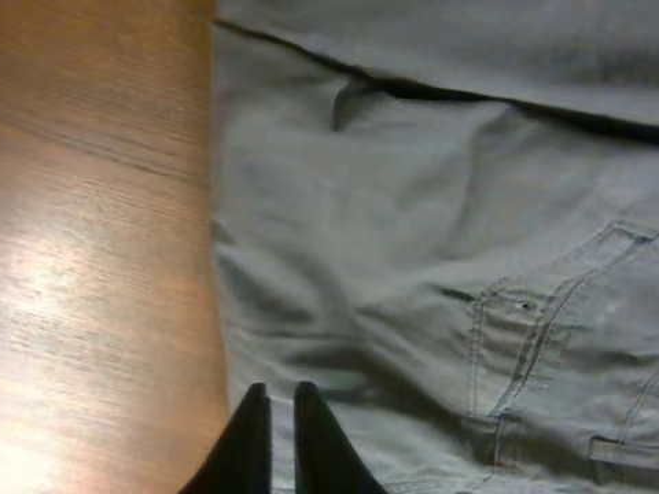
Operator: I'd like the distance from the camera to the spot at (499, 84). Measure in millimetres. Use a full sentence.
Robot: Measured from the camera, the spot at (499, 84) is 184 millimetres away.
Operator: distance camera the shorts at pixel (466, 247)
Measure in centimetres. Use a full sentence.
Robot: The shorts at pixel (466, 247) sits 20.9 centimetres from the camera.
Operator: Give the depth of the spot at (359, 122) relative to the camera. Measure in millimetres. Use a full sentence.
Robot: The distance from the camera to the spot at (359, 122) is 191 millimetres.
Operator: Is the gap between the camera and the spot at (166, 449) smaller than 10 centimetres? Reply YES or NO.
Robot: NO
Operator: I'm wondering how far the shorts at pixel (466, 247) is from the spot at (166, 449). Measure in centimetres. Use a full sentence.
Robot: Going straight from the spot at (166, 449) to the shorts at pixel (466, 247) covers 24.9 centimetres.
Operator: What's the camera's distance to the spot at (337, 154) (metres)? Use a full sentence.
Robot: The distance from the camera to the spot at (337, 154) is 0.196 metres.
